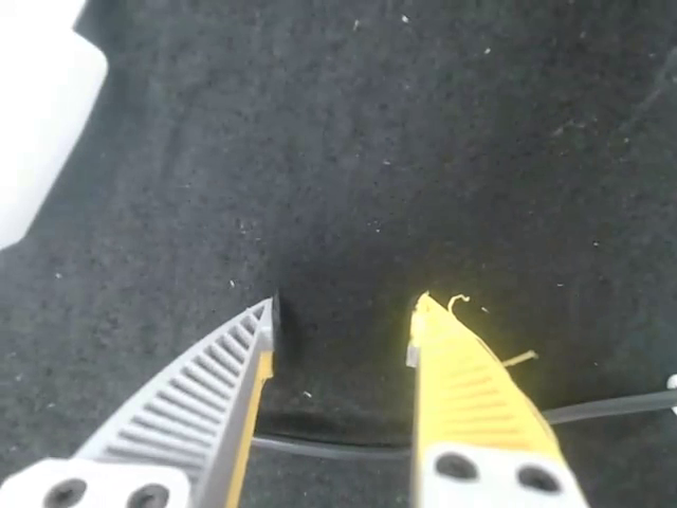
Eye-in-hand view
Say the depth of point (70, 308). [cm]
11.7
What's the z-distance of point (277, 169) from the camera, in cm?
11.3
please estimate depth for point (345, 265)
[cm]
11.9
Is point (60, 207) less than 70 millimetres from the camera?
No
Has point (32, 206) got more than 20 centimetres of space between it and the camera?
No
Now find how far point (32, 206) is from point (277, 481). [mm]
92
